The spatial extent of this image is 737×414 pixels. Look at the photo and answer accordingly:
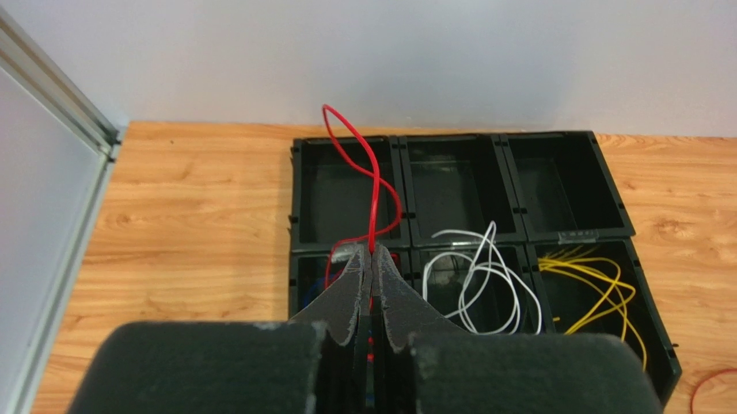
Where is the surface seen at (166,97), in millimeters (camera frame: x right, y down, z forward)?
(-271, -148, 484)

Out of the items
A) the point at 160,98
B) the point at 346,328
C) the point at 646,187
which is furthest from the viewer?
the point at 646,187

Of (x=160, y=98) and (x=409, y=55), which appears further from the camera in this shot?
(x=160, y=98)

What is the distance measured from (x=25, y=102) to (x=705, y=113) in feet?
2.852

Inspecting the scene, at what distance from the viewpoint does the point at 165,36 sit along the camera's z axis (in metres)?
0.399

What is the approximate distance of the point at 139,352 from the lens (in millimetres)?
32

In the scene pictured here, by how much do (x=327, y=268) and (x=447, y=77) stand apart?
26.9 cm

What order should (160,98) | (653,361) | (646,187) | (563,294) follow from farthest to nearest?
(646,187) > (160,98) > (563,294) > (653,361)

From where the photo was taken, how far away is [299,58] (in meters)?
0.426

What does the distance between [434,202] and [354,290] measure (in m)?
0.401

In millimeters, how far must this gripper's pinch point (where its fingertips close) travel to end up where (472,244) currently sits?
252

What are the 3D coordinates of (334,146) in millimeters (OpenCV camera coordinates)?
(-50, -81, 477)

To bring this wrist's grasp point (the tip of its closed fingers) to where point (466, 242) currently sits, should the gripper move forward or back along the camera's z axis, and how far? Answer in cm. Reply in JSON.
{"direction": "forward", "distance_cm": 23.0}

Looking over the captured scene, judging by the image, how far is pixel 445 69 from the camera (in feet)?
1.447

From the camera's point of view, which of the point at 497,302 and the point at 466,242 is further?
the point at 497,302

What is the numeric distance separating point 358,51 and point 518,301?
31.7 cm

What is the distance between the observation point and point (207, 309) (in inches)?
16.55

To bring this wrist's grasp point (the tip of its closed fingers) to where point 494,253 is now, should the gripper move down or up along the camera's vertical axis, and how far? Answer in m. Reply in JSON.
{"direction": "down", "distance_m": 0.026}

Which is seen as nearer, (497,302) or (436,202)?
(497,302)

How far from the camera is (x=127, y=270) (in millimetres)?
434

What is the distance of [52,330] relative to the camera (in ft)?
1.384

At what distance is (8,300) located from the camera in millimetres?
410

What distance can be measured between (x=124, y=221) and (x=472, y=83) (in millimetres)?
465

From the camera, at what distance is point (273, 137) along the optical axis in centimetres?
52.4

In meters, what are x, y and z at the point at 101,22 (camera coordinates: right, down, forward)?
(-0.283, -0.195, 0.383)

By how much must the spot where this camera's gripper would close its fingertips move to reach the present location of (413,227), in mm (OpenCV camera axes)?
(42, -1, 234)

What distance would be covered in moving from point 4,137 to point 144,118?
15.0 cm
